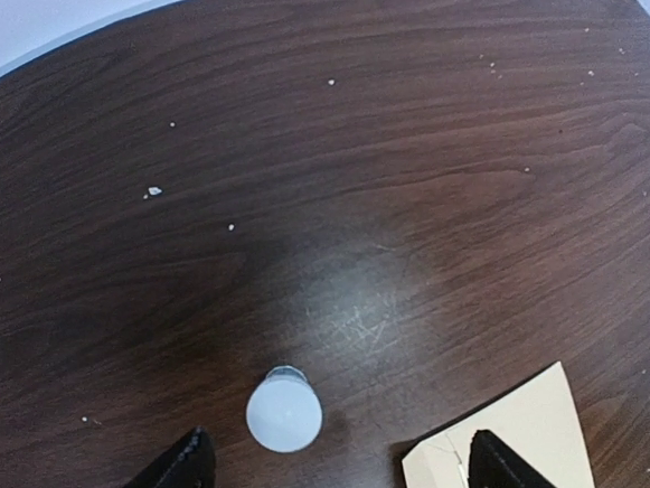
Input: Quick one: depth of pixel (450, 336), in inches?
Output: 8.1 in
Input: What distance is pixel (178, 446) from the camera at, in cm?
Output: 7.9 cm
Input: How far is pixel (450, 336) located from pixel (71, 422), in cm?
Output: 23.1 cm
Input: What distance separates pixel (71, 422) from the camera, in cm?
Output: 16.9 cm
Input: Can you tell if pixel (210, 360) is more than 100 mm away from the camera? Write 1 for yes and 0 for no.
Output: 1
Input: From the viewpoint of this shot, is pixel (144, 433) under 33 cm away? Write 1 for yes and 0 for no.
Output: 1
